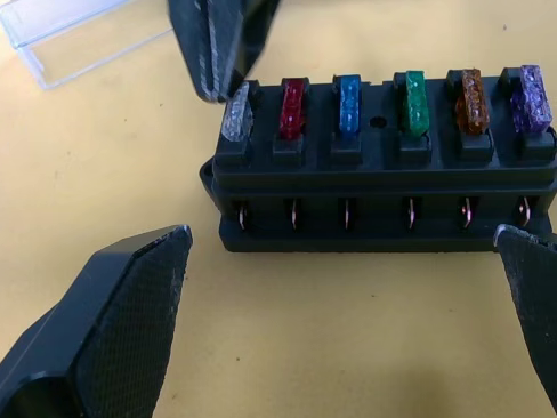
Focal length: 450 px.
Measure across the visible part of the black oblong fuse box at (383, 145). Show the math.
Real size ≈ 5.1 cm
Edge pixels: (381, 83), (388, 250)
Size in the image = √((388 - 381)² + (250 - 83)²) = 167 px
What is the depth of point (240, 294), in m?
0.13
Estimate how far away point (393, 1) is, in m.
0.21
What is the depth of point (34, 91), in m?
0.20
